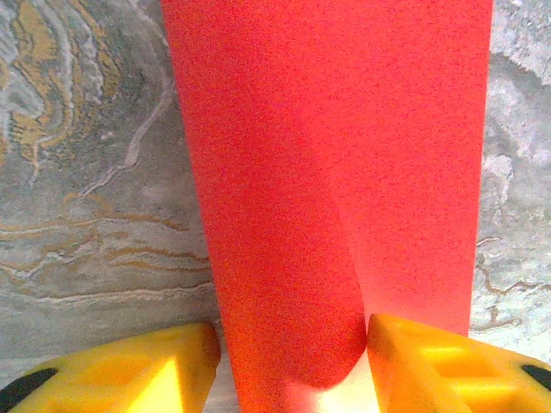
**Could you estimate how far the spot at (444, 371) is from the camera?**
Approximately 7.1 cm

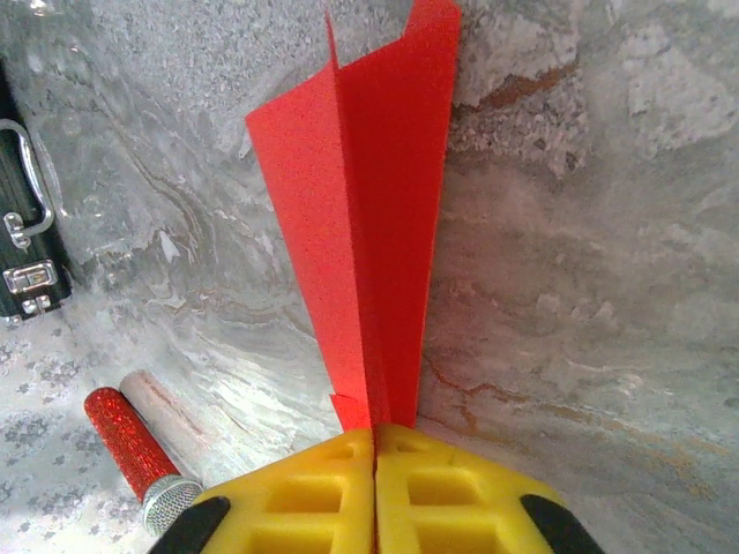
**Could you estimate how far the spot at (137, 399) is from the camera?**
Approximately 47.6 cm

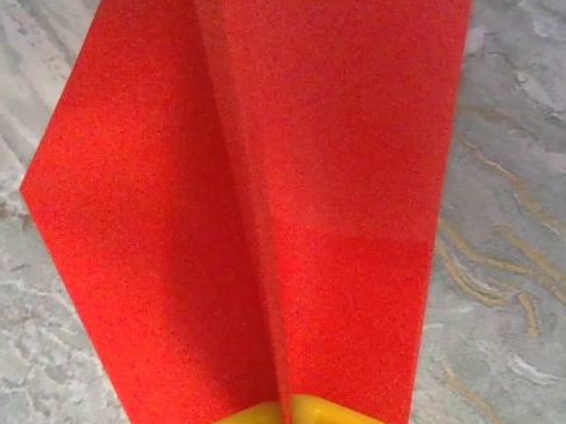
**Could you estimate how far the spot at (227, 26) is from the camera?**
Approximately 12.7 cm

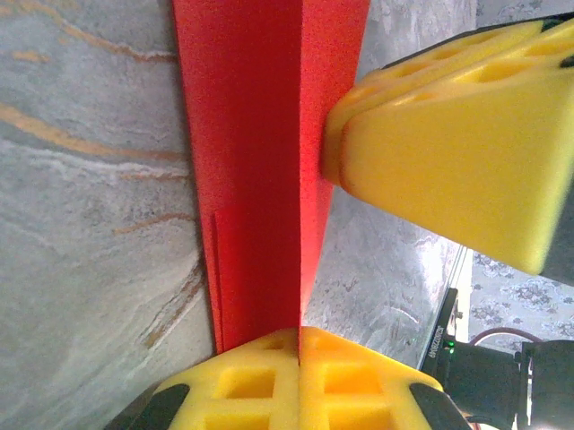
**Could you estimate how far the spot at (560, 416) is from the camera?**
Approximately 26.0 cm

